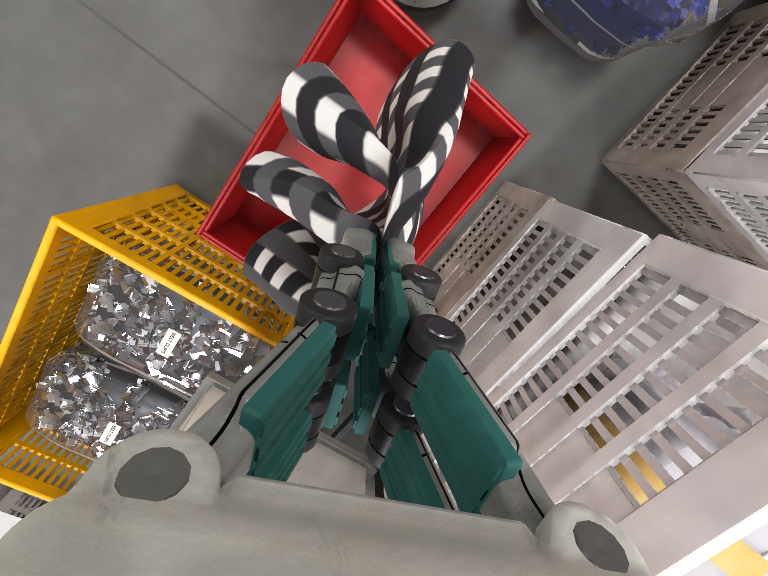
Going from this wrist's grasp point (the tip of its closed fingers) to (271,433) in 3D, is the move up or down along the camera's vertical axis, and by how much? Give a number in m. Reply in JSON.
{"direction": "down", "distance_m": 0.019}

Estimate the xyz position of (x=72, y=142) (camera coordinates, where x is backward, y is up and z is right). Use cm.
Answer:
(-95.1, 37.0, -79.2)

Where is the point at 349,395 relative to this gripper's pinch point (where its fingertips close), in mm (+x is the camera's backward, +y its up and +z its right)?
(-1129, -361, -110)

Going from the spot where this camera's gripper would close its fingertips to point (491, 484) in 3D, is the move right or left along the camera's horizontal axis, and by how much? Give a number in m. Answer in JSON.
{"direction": "right", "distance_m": 0.027}

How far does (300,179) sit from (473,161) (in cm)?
43.3

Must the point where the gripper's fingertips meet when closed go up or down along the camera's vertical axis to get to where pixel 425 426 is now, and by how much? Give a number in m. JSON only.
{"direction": "down", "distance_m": 0.027}

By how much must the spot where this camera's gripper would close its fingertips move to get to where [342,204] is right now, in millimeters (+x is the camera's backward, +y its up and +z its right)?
(-41, 49, -14)

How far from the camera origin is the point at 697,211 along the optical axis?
0.87m

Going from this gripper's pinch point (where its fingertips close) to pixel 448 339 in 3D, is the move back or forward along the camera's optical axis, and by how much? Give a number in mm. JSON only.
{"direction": "back", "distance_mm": 54}

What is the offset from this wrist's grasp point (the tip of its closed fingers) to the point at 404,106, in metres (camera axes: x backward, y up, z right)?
(-0.082, 0.118, 0.020)

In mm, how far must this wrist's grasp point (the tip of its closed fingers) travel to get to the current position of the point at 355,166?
69

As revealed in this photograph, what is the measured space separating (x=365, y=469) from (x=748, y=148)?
0.90m

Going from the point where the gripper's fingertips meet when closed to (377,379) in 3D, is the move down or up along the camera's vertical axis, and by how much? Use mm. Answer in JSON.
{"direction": "down", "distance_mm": 23}

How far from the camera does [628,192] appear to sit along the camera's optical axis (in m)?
1.04

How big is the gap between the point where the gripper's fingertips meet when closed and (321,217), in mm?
51

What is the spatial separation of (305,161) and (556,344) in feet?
1.46

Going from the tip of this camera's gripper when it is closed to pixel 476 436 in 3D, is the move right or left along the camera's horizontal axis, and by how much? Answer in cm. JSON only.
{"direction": "right", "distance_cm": 2.5}

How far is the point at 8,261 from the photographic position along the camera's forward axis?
3.488 feet

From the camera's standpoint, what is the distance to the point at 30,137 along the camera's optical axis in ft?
3.09

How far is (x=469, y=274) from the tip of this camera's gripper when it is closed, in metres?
0.76
